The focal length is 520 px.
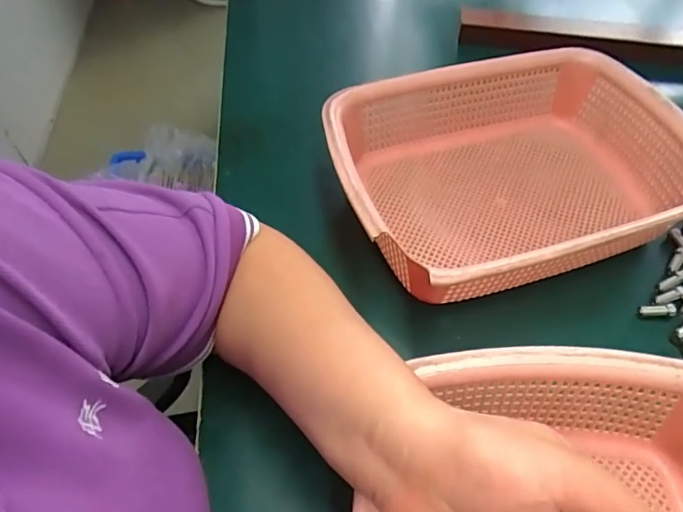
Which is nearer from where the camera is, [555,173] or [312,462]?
[312,462]

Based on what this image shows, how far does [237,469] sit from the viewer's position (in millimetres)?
334

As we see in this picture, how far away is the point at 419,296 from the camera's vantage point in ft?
1.273

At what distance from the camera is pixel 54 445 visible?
22.1cm

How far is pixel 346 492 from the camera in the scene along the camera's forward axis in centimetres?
31.9

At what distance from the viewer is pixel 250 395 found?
35.9 centimetres

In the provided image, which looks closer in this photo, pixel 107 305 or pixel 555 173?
pixel 107 305

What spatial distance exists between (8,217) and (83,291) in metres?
0.042

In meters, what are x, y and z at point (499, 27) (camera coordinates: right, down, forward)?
(0.199, -0.287, 0.640)

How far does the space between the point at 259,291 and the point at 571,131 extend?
36.4cm

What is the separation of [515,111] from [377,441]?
0.395 meters

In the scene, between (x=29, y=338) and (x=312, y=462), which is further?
(x=312, y=462)

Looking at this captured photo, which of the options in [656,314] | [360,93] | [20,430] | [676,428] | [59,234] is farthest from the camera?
[360,93]

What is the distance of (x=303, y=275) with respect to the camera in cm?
32.0

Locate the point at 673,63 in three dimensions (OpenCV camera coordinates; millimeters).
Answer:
(389, -226, 584)

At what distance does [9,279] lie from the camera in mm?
209

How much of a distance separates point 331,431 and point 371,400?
0.027 metres

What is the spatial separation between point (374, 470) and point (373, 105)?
328 mm

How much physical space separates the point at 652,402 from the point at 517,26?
0.512 m

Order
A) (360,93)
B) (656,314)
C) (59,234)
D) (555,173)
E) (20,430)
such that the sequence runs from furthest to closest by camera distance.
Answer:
(555,173)
(360,93)
(656,314)
(59,234)
(20,430)

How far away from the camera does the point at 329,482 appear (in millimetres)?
323

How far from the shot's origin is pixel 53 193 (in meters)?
0.246

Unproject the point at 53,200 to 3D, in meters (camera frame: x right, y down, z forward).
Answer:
(-0.130, -0.025, 0.245)
